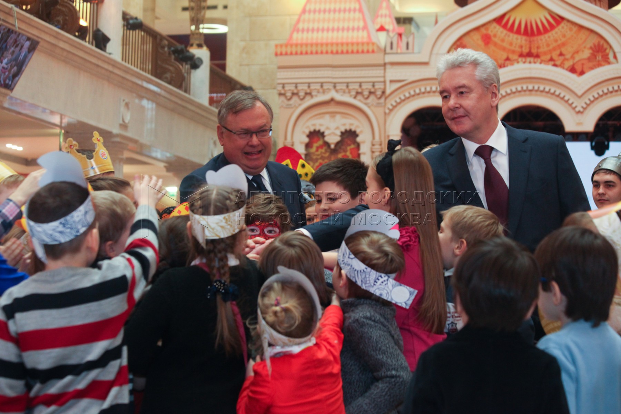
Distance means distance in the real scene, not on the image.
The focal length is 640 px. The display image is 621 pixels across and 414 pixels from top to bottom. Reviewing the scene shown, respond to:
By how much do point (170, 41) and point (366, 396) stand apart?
32.0 feet

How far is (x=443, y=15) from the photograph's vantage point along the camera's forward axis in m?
14.9

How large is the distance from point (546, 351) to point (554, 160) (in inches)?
45.5

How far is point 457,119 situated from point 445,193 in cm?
33

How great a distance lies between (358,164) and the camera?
128 inches

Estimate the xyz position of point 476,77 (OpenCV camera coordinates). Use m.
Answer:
(0.73, -0.57, 2.81)

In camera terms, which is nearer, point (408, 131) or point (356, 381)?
point (356, 381)

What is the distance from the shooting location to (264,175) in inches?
123

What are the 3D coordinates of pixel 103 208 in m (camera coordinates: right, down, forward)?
(-0.66, 0.01, 2.05)

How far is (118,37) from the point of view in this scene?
8781mm

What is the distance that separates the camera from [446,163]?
9.51 ft

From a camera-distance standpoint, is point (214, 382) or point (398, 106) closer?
point (214, 382)

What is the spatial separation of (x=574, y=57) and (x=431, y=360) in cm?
929

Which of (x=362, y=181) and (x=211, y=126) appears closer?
(x=362, y=181)

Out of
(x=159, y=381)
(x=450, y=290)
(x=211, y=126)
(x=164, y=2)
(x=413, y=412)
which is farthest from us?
(x=164, y=2)

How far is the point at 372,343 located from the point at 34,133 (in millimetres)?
7705

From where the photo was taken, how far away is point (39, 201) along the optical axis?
5.86 feet

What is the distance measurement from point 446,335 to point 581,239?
2.60 ft

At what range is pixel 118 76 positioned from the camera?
8.57m

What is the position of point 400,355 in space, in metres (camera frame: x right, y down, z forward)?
(0.29, 0.48, 2.07)

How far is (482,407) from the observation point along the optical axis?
162cm

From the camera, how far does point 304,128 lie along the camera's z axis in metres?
10.1

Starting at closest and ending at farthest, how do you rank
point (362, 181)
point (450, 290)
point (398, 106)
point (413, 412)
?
point (413, 412), point (450, 290), point (362, 181), point (398, 106)
